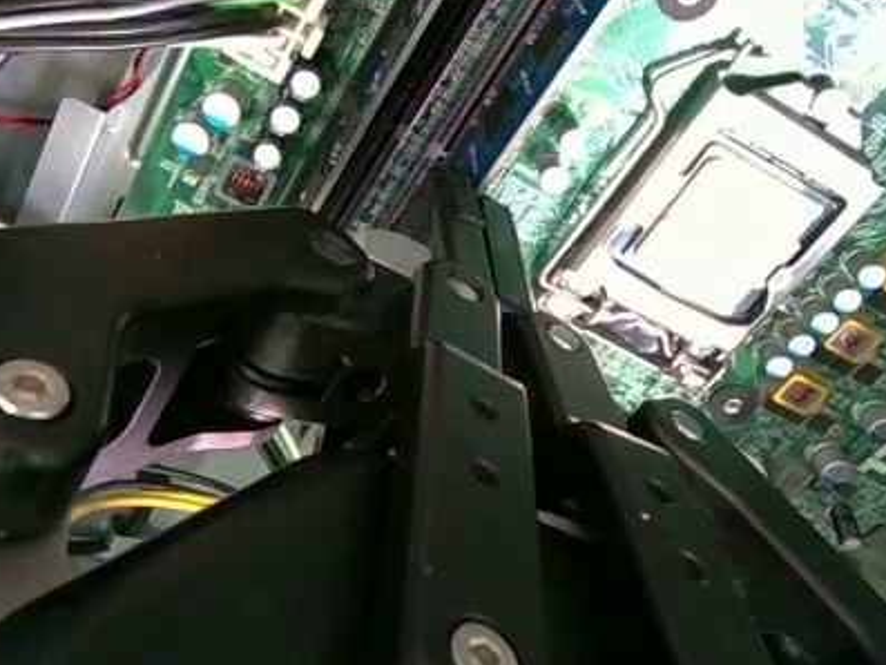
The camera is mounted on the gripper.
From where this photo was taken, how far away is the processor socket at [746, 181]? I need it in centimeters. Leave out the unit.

18.7

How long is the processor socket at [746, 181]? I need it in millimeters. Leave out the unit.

72

